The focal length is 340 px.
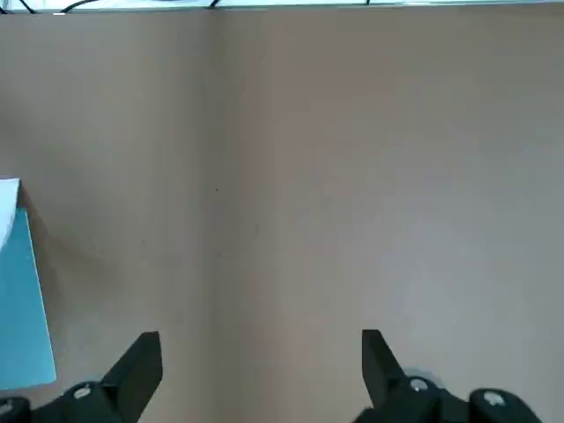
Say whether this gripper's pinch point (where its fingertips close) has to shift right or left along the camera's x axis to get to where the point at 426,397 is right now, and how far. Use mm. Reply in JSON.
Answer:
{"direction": "right", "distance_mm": 47}

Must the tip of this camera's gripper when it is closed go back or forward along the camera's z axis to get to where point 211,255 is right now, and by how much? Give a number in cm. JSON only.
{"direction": "forward", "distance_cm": 43.1}

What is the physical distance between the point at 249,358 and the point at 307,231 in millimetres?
245

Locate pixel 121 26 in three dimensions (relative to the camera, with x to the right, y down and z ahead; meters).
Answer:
(-0.268, -0.308, 0.559)

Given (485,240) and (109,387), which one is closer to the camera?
(109,387)

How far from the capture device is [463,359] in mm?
610

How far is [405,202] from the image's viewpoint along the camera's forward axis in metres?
0.59

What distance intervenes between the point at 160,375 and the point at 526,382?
721 mm

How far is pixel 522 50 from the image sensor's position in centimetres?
58.1

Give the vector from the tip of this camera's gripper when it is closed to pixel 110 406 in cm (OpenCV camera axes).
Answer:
(-3.8, -0.2, -6.4)

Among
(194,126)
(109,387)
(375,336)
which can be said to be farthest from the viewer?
(194,126)

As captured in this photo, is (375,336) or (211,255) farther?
(211,255)

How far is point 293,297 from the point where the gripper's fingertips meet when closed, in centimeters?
45.2

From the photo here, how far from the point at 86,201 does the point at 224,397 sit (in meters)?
0.42

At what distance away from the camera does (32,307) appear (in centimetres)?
57.5

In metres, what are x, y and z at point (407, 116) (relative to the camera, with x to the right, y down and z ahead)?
(0.214, -0.165, 0.584)

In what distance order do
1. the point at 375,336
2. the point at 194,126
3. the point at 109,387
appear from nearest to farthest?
the point at 109,387, the point at 375,336, the point at 194,126

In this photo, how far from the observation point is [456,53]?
57.9 cm

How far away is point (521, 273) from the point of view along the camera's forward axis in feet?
1.98

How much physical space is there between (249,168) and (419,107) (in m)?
0.31

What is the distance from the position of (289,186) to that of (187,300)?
0.866ft

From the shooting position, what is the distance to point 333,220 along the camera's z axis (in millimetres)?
593

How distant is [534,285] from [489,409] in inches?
25.99

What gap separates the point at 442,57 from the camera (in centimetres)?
57.9

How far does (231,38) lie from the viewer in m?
0.57

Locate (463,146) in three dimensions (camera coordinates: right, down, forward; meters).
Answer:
(0.314, -0.115, 0.590)
